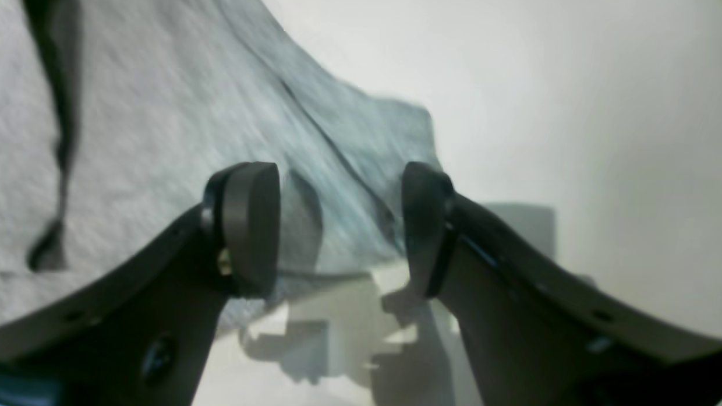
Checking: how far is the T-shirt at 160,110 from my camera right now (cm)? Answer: 15.2
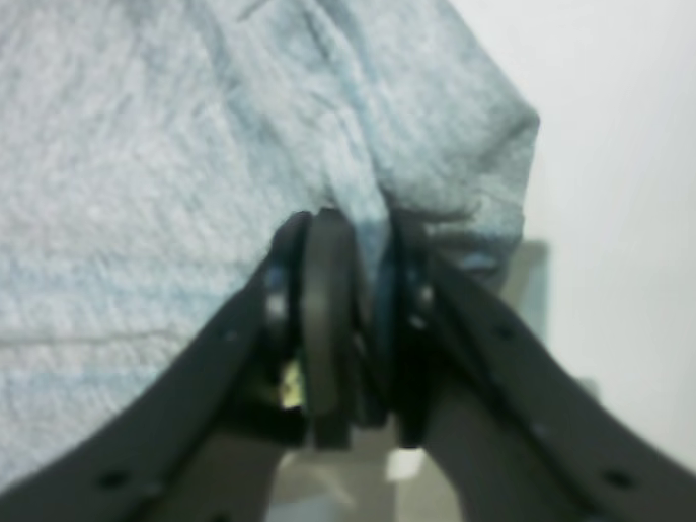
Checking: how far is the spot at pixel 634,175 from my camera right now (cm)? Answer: 10.7
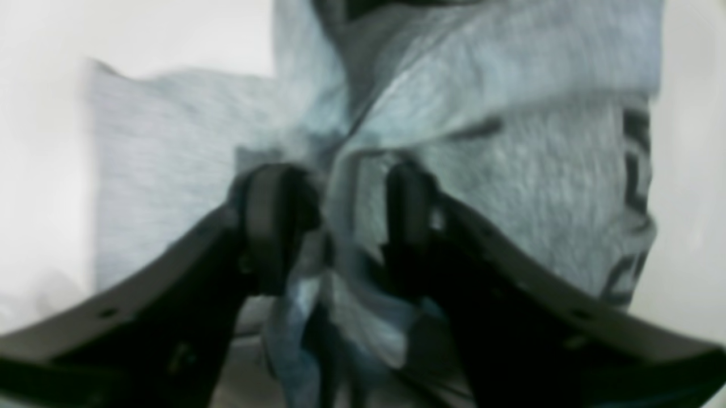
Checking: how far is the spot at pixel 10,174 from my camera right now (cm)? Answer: 12.6
